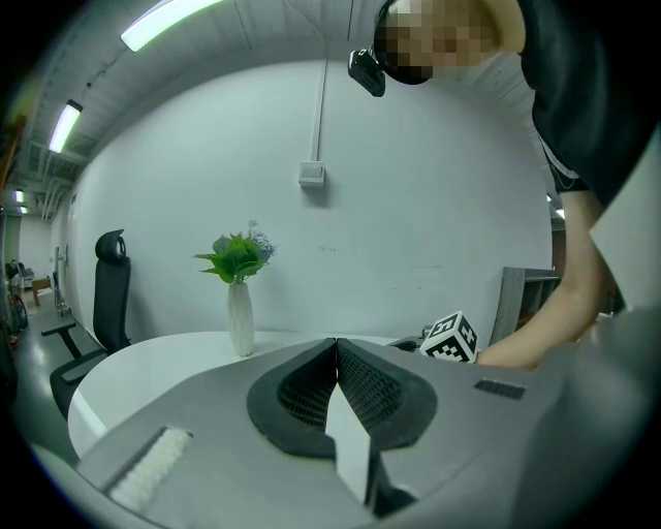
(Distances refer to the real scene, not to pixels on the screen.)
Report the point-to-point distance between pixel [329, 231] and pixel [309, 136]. About 40.5 centimeters
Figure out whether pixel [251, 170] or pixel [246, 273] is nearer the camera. Pixel [246, 273]
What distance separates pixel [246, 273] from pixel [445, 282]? About 72.8 centimeters
